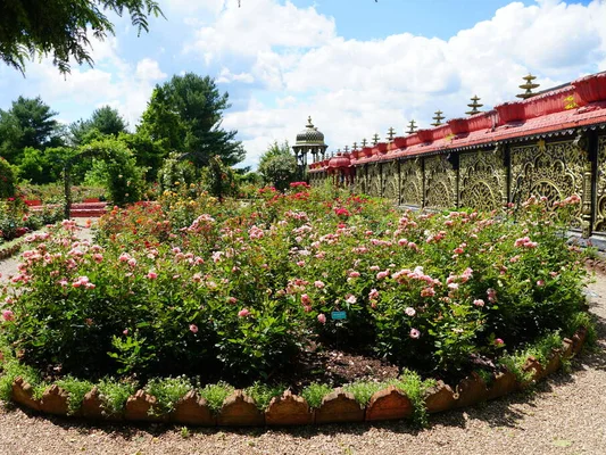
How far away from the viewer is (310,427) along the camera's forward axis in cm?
313

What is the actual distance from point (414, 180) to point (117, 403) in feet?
43.7

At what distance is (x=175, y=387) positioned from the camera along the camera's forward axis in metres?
3.21

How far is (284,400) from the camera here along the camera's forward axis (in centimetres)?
310

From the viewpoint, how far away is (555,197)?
8.43 meters

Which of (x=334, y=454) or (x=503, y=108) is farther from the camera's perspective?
(x=503, y=108)

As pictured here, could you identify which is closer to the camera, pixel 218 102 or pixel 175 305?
pixel 175 305

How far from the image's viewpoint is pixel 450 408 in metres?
3.37

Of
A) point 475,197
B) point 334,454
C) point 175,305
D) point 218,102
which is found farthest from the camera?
point 218,102

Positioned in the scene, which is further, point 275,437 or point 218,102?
point 218,102

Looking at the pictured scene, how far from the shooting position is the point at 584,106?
25.2ft

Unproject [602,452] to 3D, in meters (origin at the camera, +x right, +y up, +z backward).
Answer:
(1.84, -1.38, -2.93)

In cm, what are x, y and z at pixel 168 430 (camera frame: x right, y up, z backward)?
(-89, -134, -308)

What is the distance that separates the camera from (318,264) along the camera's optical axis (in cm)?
426

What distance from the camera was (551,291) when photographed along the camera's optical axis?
4.55 meters

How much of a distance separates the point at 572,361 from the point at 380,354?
5.92 ft

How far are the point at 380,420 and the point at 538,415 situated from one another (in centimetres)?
116

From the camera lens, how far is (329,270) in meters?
4.24

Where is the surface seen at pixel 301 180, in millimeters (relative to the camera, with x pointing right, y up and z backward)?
(-68, 2537, -25270)

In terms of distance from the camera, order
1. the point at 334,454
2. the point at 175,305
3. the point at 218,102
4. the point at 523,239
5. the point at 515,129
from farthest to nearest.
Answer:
the point at 218,102 → the point at 515,129 → the point at 523,239 → the point at 175,305 → the point at 334,454

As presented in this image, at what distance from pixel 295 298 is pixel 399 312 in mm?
805

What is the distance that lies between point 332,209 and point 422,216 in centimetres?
429

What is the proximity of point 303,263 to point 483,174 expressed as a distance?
7915 millimetres
